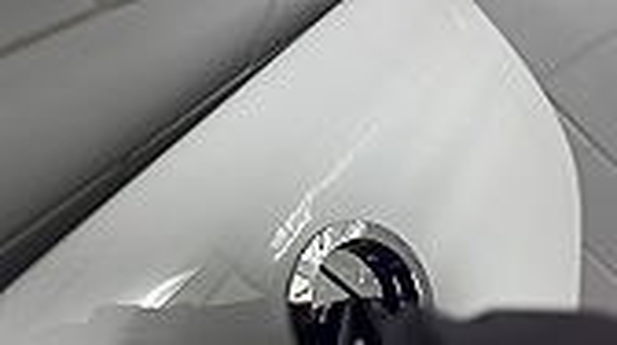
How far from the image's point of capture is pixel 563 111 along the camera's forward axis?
0.940 ft

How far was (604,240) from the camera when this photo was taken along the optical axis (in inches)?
13.14

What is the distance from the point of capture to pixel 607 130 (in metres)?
0.274

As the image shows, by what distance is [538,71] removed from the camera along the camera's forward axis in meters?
0.280

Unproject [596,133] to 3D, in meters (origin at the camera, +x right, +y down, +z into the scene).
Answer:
(0.251, -0.041, 0.281)

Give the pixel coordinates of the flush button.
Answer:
[361,273]

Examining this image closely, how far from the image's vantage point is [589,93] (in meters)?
0.267

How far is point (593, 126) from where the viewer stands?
0.914 feet

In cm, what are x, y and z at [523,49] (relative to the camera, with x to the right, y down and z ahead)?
(18.6, -11.2, 27.7)

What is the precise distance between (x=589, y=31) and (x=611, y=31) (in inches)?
0.49

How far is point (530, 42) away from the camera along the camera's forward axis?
0.271 meters

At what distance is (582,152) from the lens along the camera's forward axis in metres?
0.296
